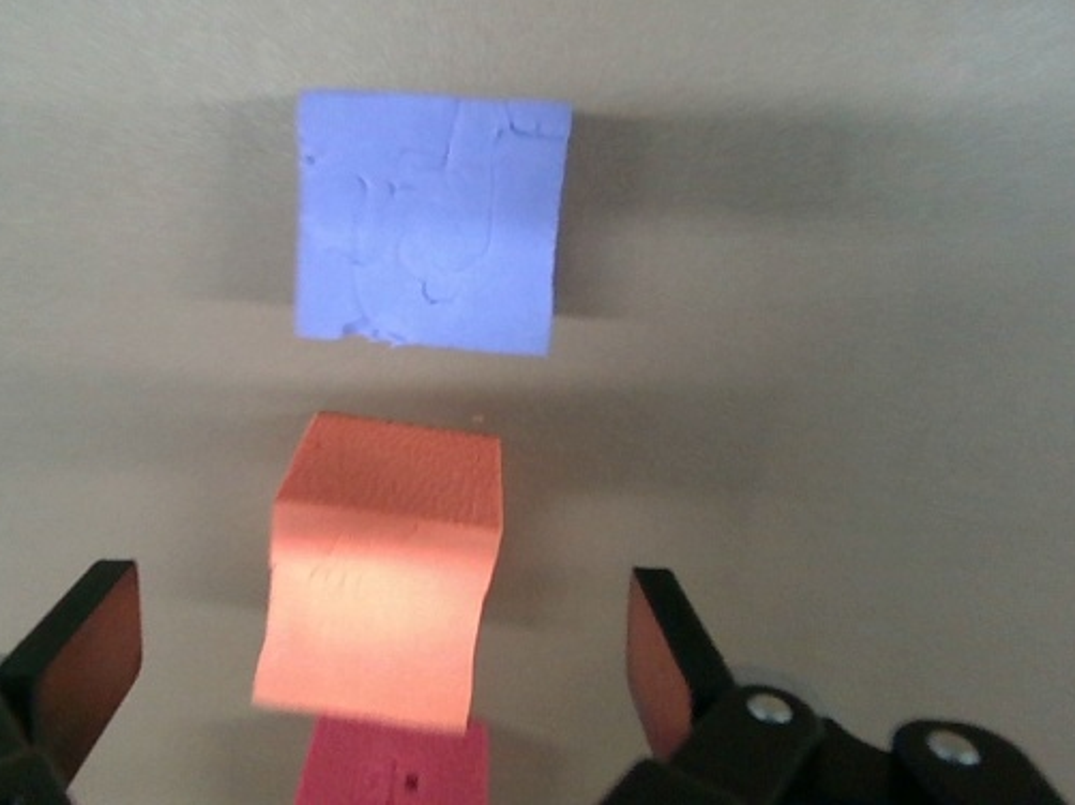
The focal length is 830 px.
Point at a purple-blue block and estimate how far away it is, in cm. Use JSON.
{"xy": [431, 221], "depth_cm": 19.3}
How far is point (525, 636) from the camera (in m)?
0.283
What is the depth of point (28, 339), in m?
0.266
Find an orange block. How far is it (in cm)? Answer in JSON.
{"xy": [388, 574], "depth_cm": 21.7}
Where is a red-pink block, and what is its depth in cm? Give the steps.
Location: (390, 767)
Edge pixels: (305, 761), (489, 761)
Size in the image = 489 - 305 = 184 px
True size ≈ 6.1 cm
Distance from the camera = focal length × true size / size in the image = 830 × 6.1 / 184 = 27.5 cm
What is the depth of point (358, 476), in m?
0.233
